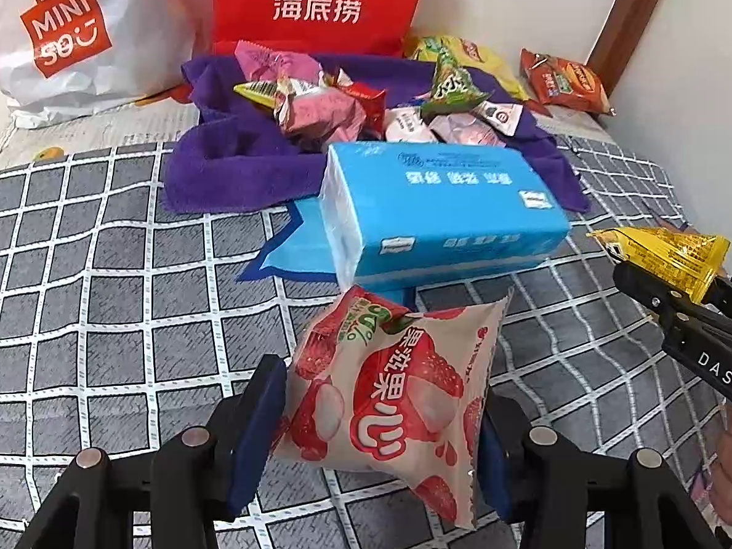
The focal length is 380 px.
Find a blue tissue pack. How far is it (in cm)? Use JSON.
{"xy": [410, 213], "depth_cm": 20.7}
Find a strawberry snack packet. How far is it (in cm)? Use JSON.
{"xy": [386, 388], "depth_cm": 10.0}
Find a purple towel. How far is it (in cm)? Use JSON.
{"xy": [236, 162], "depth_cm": 23.4}
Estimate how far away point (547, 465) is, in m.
0.06
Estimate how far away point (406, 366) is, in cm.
10.1
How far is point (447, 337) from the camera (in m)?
0.10
